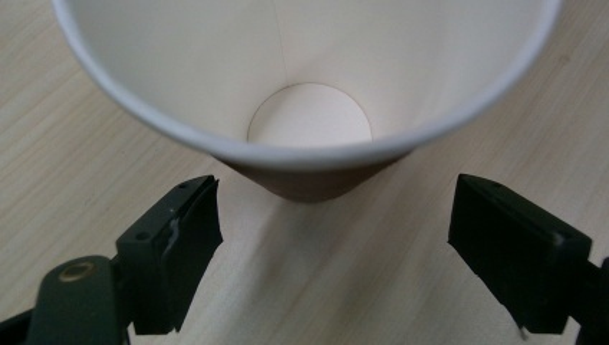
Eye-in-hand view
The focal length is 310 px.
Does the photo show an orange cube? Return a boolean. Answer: False
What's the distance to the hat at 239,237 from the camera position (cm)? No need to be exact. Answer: Not in frame
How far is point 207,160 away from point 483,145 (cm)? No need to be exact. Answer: 14 cm
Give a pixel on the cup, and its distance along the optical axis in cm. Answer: 309,71, 15 cm
